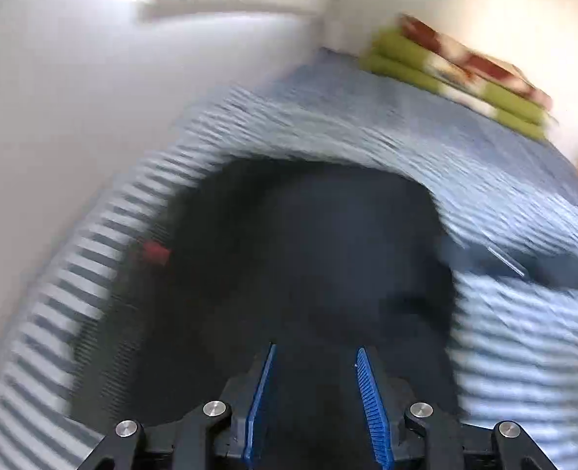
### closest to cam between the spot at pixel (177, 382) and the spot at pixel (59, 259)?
The spot at pixel (177, 382)

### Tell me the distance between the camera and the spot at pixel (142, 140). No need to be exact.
Approx. 37 cm

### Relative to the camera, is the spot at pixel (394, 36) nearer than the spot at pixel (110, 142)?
No

